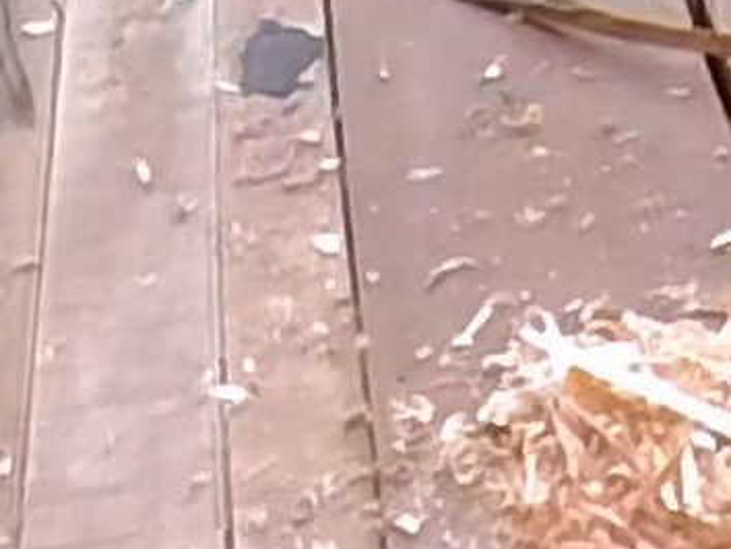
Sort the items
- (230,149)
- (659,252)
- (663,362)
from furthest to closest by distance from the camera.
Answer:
(230,149)
(659,252)
(663,362)

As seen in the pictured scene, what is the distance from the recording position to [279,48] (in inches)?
34.57

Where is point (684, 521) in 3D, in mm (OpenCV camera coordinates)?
(122, 95, 599)

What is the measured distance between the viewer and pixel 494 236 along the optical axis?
75.3 centimetres

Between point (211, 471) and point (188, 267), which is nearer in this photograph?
point (211, 471)

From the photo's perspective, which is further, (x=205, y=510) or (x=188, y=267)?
(x=188, y=267)

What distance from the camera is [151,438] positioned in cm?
70.5

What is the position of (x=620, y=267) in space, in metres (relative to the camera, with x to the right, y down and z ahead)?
(0.118, -0.004, 0.727)

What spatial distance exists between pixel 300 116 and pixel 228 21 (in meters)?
0.09

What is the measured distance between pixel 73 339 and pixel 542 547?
0.25m

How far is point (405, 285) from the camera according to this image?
74.0cm

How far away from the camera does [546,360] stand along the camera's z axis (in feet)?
2.19

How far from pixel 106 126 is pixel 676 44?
30.0 centimetres

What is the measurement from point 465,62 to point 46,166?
22.4cm

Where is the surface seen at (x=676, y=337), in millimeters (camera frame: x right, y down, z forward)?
(134, 27, 679)

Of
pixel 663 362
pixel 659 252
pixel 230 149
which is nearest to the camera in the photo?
pixel 663 362

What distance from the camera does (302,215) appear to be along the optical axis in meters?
0.79

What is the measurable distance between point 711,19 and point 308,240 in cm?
25.2

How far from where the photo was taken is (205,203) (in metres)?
0.80

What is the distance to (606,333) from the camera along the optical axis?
2.266ft

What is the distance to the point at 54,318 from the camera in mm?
755

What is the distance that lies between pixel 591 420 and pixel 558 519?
4.5 cm

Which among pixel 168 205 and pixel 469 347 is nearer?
pixel 469 347
